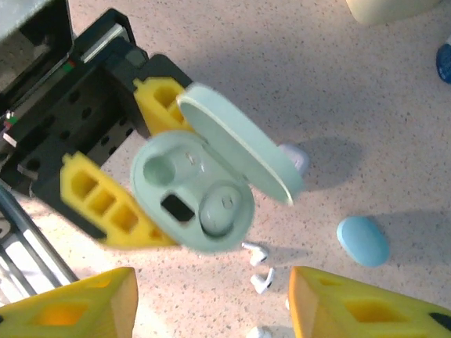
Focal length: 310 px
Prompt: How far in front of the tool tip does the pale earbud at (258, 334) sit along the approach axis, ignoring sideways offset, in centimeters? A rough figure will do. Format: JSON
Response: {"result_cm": 15}

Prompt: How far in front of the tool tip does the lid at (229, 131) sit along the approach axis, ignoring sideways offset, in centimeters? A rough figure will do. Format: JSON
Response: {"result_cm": 3}

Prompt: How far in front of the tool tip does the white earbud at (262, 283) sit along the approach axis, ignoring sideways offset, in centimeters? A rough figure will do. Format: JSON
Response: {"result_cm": 19}

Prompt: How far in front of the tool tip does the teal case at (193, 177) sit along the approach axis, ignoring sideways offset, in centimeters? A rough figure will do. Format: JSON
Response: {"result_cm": 5}

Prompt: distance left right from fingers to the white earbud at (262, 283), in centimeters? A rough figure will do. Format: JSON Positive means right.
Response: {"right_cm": 6}

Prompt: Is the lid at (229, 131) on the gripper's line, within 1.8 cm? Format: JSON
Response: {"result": false}

